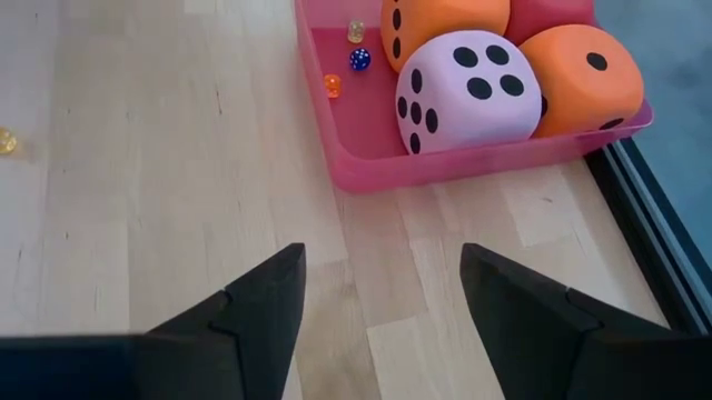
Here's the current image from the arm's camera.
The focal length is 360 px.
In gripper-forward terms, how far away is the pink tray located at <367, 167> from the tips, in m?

0.129 meters.

